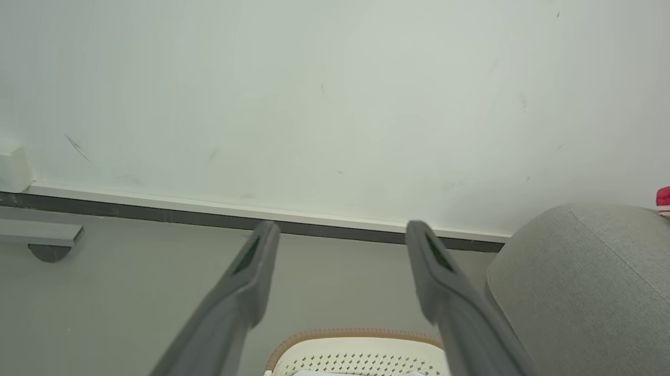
farther item, pixel (207, 19) vs pixel (426, 182):
pixel (426, 182)
farther item, pixel (196, 26) vs pixel (652, 170):
pixel (652, 170)
farther item, pixel (237, 57) vs pixel (358, 163):
pixel (358, 163)
pixel (333, 292) depth from viewpoint (centimetres):
69.0
range pixel (652, 170) to pixel (333, 292) (centimetres):
92.7
